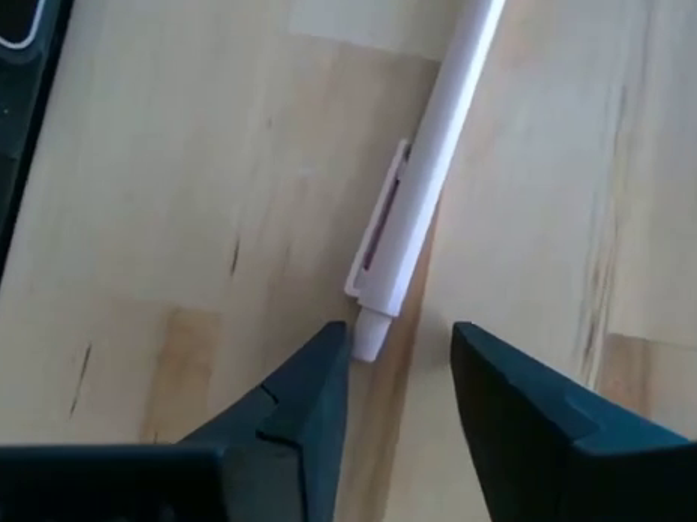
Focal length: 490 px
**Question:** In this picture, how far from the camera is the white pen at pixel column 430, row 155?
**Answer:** 11.0 cm.

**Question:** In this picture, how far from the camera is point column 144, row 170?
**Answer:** 10.8 cm.

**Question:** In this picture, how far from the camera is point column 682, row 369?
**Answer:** 11.0 cm.

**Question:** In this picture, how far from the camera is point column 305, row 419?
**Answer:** 6.4 cm.

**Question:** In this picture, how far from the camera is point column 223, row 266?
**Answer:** 10.8 cm.

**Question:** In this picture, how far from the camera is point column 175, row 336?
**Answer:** 10.7 cm.

